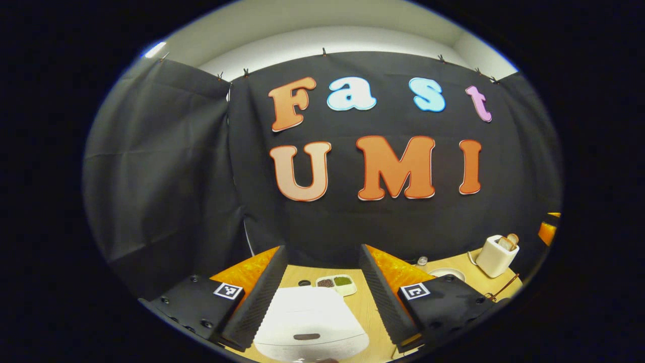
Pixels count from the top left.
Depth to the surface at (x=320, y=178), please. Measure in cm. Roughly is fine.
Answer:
78 centimetres.
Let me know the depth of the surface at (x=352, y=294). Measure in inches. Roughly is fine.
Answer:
19 inches.
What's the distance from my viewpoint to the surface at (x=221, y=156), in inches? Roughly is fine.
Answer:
33 inches.
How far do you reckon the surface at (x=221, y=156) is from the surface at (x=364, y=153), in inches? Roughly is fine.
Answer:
32 inches.
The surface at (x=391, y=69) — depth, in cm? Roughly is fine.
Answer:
63 centimetres.
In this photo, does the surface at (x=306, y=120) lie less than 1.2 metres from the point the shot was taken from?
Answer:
Yes.
